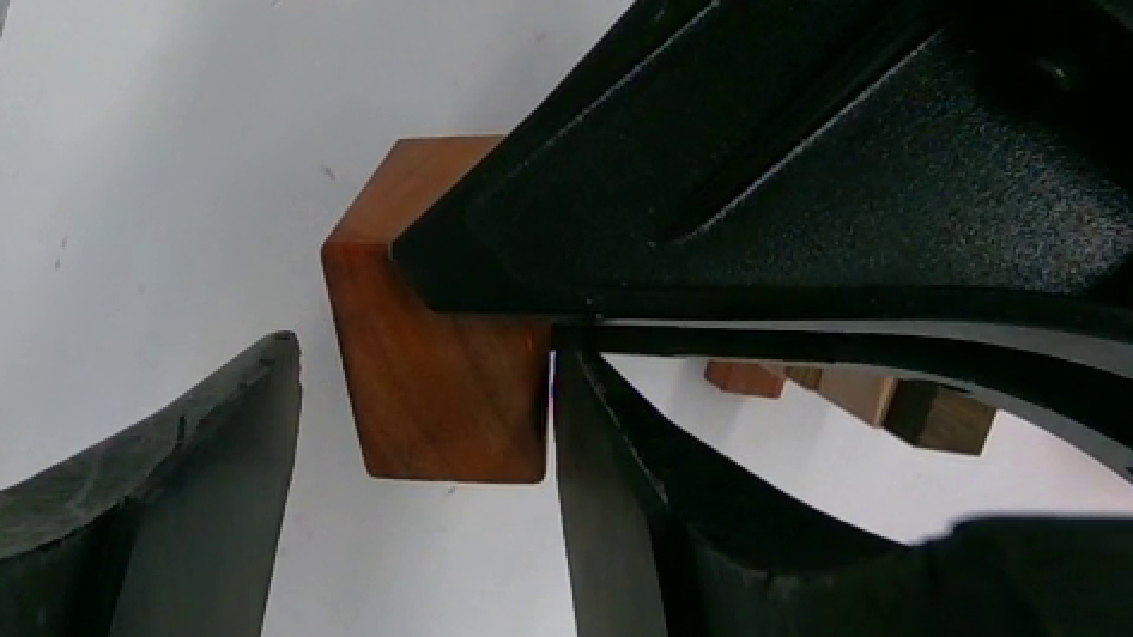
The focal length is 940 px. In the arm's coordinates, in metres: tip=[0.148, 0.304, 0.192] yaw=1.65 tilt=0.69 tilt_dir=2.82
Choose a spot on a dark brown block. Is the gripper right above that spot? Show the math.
Dark brown block: pixel (446, 389)
Going straight down, the gripper lands at: (424, 355)
Error right in the picture: about 0.000 m
Error up in the picture: about 0.000 m
Picture right, in the arm's axes = (cos(yaw), sin(yaw)) = (cos(1.65), sin(1.65)) = (-0.079, 0.997)
Picture up, in the arm's axes = (-sin(yaw), cos(yaw)) = (-0.997, -0.079)
Move = error right * picture right + error up * picture up = 0.000 * (-0.079, 0.997) + 0.000 * (-0.997, -0.079) = (0.000, 0.000) m
Target = tip + move = (0.148, 0.304) + (0.000, 0.000) = (0.148, 0.304) m
Distance to move = sqrt(0.000^2 + 0.000^2) = 0.000 m
Lined up (within 0.02 m)? 0.000 < 0.02, so yes
